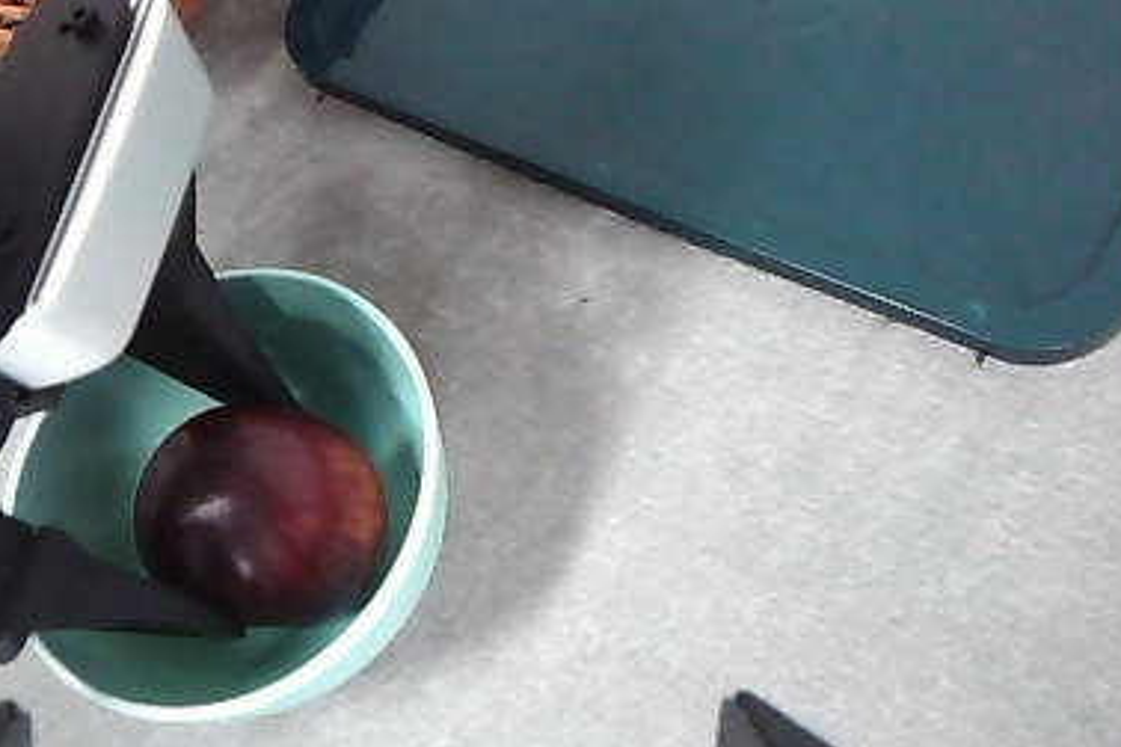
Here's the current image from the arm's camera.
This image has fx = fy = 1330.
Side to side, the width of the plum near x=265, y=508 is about 0.062 m.
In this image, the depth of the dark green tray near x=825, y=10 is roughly 0.384 m.
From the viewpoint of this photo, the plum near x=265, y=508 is 0.313 m away.
